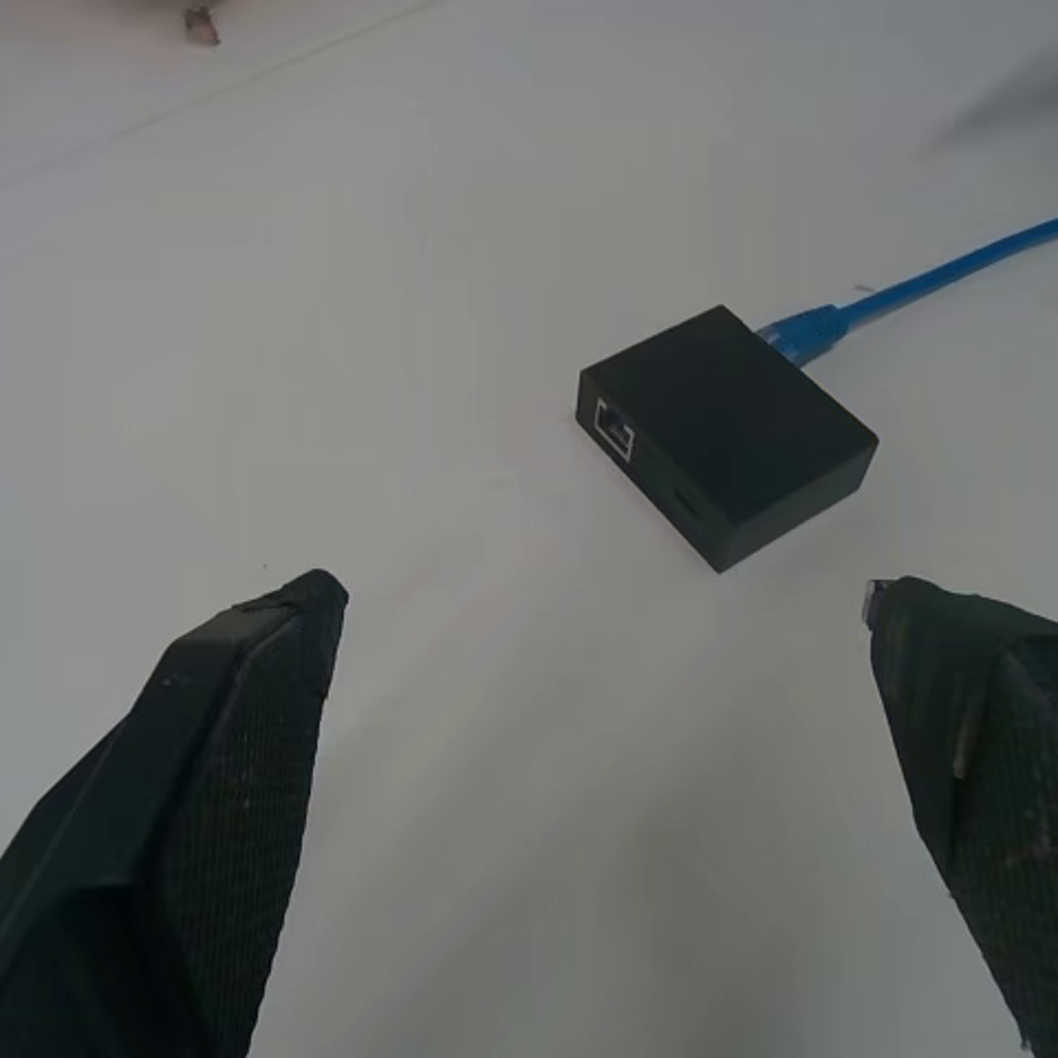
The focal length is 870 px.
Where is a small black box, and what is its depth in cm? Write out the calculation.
Pixel: (724, 435)
Endpoints: (646, 342), (808, 517)
Apparent span = sqrt((808 - 646)**2 + (517 - 342)**2) = 238 px
Actual span ~ 5.8 cm
Distance = focal length * actual span / apparent span = 870 * 5.8 / 238 = 21.2 cm
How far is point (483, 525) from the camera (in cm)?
20.6
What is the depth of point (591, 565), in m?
0.200
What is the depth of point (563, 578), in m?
0.198
